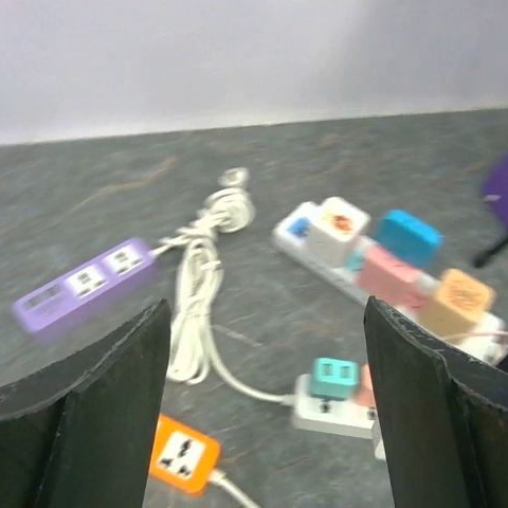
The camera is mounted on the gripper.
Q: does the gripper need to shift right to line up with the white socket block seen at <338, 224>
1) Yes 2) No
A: 1)
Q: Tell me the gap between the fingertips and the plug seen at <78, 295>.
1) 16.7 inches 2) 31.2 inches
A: 1)
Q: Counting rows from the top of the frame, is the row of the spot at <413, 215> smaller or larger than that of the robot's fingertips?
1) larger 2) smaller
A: 2)
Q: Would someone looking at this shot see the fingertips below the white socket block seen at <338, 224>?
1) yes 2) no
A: 1)
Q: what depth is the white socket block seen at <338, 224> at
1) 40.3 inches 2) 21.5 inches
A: 2)
